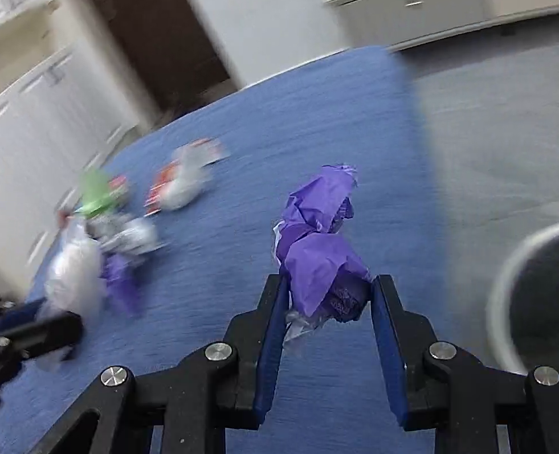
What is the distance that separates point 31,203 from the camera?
161.9 cm

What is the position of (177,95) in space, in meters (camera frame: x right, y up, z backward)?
(-0.694, 0.840, -2.133)

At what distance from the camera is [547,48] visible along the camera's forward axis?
3.216ft

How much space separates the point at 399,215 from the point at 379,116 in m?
0.132

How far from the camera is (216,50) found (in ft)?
7.243

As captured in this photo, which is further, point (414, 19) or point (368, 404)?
point (414, 19)

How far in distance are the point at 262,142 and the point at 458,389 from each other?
36.2 cm

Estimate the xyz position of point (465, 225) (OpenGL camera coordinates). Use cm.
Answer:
(42.3, -0.2, -72.5)

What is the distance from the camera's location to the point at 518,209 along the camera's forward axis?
26.43 inches

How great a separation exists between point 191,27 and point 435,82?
1753mm

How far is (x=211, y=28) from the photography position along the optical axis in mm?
1541

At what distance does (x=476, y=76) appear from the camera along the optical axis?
1069mm

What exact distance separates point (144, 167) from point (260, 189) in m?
0.295

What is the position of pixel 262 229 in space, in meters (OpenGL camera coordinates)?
(-0.014, -0.002, -0.295)

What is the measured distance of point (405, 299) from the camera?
0.195 meters

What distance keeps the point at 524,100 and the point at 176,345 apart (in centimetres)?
117.6

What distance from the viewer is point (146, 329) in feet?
0.926

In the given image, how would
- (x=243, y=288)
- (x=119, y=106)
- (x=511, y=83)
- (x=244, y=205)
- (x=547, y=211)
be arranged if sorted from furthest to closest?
(x=119, y=106) → (x=511, y=83) → (x=547, y=211) → (x=244, y=205) → (x=243, y=288)

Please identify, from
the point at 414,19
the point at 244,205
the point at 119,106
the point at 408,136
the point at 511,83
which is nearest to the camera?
the point at 408,136

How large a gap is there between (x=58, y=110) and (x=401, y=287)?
2383 millimetres

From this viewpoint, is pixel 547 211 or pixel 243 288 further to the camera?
pixel 547 211

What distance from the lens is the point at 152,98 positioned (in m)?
2.550

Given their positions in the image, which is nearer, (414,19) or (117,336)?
(117,336)
